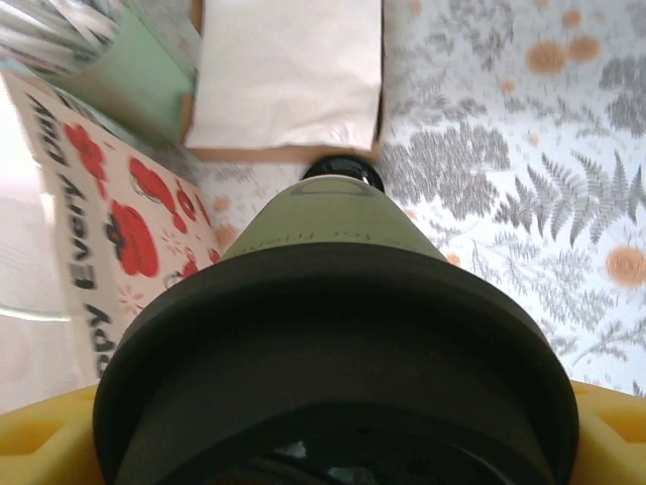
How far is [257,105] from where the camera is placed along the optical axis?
16.36 inches

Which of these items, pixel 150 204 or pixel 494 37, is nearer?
pixel 150 204

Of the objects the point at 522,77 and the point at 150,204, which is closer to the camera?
the point at 150,204

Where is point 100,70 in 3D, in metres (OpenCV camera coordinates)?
(-0.188, -0.143, 0.326)

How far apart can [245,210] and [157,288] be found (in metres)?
0.197

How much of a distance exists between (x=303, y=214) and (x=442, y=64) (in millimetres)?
426

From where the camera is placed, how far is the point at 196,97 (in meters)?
0.431

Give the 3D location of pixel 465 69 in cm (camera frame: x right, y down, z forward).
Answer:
(15.8, -19.5, 44.1)

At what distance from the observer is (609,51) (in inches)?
16.74

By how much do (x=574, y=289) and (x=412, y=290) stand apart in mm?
422

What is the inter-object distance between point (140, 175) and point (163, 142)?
0.542ft

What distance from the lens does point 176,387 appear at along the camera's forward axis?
57 millimetres

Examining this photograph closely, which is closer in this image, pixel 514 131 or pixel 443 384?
pixel 443 384

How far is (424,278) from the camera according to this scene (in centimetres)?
5.5

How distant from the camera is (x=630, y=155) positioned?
16.08 inches

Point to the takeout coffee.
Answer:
(323, 243)

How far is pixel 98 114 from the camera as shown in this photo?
0.395 metres

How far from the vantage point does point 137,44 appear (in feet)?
1.117
